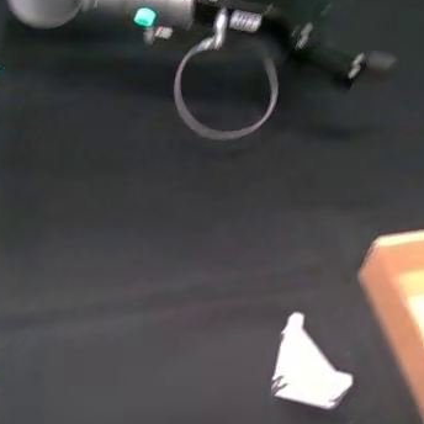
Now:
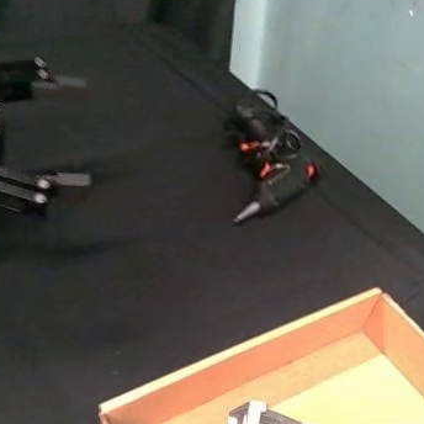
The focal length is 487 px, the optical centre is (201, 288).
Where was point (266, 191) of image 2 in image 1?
out of view
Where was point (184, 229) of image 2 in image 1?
out of view
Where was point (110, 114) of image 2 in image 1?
[363, 22]
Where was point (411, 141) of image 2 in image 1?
out of view
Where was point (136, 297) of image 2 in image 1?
[384, 179]
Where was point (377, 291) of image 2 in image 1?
out of view
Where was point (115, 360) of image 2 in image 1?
[367, 221]
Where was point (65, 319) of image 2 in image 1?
[328, 183]
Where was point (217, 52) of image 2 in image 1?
out of view
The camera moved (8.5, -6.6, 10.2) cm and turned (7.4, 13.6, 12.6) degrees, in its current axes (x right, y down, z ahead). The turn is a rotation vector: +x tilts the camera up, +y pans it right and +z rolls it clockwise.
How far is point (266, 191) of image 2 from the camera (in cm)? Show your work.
In image 1: out of view, so can't triangulate
Depth by eye ≈ 42.4 cm
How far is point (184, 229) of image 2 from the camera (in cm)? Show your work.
In image 1: out of view, so can't triangulate
Depth by eye ≈ 41.0 cm
